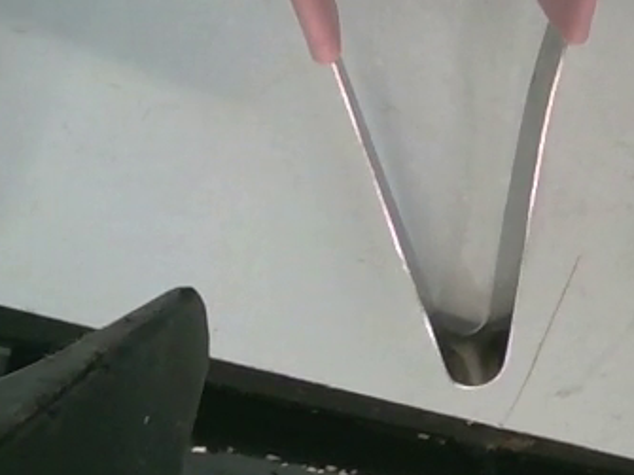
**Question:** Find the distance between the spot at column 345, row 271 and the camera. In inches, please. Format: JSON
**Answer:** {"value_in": 8.8}

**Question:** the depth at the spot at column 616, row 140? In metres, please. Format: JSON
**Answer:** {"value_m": 0.202}

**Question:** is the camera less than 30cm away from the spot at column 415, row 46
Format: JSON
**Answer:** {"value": true}

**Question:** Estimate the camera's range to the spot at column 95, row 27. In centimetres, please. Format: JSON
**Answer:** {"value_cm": 17.3}

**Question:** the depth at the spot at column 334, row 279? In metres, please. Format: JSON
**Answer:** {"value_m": 0.223}

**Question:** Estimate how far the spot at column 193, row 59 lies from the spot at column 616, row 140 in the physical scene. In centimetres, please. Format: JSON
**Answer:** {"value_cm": 10.7}

